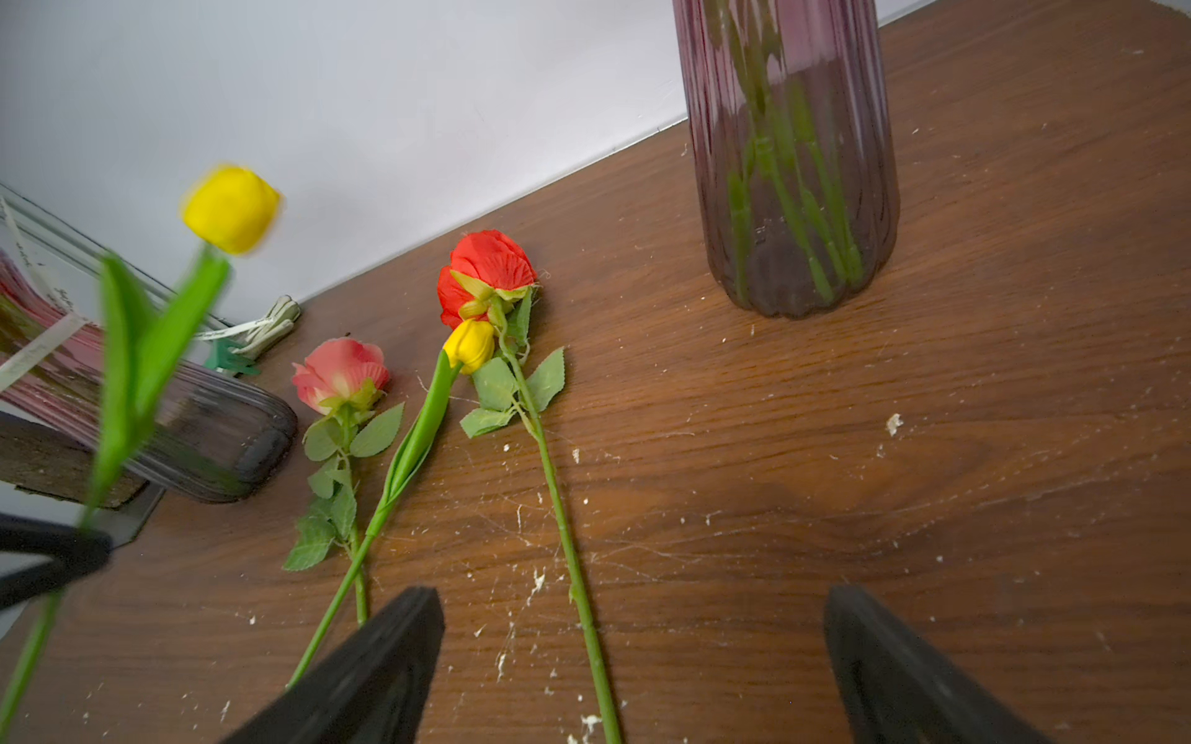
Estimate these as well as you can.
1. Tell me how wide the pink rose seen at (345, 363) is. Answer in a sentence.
It measures about 2.1 in.
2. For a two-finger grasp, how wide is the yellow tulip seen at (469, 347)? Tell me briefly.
The yellow tulip seen at (469, 347): about 1.7 in.
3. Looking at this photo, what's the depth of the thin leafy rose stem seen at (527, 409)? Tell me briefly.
About 11.3 in from the camera.
